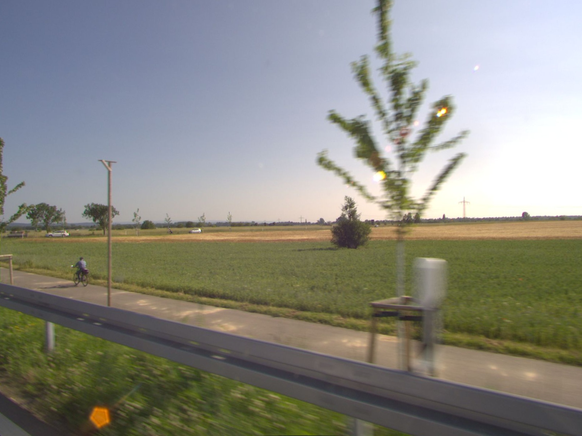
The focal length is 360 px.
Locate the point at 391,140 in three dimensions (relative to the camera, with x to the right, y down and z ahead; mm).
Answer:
(1280, -946, 4514)

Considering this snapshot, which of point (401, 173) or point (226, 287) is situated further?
point (226, 287)

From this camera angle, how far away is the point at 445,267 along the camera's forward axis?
22.8m

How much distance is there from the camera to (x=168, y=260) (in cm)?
3283

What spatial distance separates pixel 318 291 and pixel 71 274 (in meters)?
19.6

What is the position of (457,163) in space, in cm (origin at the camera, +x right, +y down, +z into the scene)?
(219, -69, 468)

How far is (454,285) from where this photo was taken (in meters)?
17.2

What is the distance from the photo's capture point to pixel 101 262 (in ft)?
106

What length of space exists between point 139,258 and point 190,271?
12.6 metres

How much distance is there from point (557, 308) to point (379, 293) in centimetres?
650

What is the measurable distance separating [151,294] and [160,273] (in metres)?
5.56

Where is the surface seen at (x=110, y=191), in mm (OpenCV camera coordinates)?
(-4575, -641, 9194)

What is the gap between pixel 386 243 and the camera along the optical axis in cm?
5051

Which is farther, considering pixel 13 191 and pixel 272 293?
pixel 272 293

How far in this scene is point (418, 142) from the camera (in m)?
4.17

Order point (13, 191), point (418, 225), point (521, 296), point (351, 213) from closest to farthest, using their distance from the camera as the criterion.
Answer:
1. point (418, 225)
2. point (13, 191)
3. point (521, 296)
4. point (351, 213)

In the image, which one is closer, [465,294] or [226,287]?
[465,294]

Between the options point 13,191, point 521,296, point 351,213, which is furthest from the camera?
point 351,213

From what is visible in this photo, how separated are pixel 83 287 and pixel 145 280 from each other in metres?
3.38

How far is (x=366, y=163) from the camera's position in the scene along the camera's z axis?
441 cm

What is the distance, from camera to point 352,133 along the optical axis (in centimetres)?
453

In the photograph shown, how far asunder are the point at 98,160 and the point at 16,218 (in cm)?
659

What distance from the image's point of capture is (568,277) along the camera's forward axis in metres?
17.5
